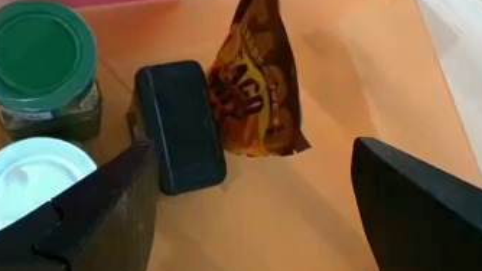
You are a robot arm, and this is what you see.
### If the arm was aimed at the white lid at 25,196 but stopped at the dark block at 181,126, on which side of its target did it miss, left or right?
right

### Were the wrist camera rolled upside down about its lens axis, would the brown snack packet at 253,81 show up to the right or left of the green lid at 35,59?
left

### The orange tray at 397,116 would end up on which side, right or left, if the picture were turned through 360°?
right

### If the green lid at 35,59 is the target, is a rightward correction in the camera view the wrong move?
yes

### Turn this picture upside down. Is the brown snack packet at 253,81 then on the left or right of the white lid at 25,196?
left

